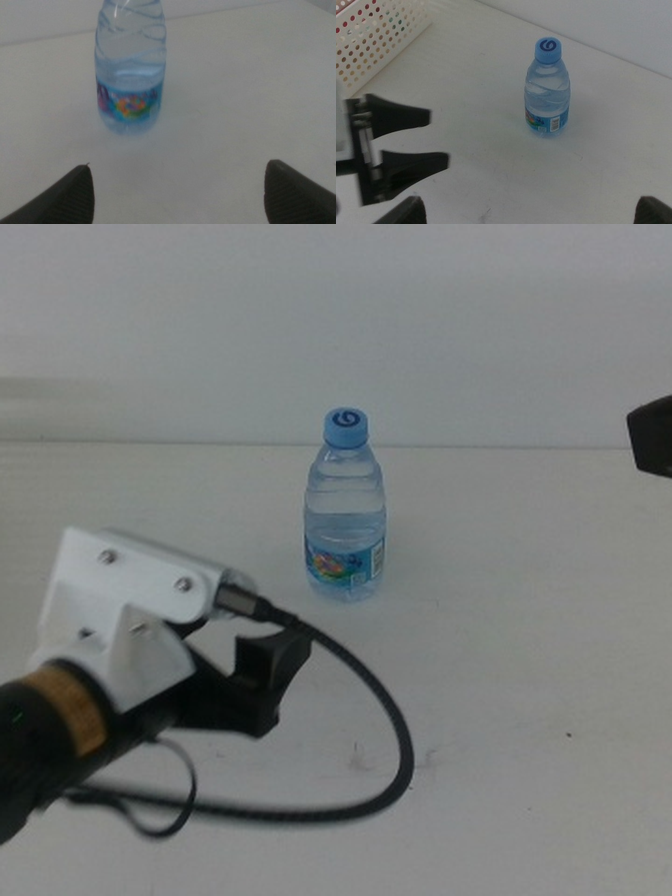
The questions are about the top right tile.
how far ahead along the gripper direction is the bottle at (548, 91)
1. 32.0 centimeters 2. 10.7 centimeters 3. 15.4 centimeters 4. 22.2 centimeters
1. 32.0 centimeters
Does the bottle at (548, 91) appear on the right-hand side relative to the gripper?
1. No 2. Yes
2. Yes
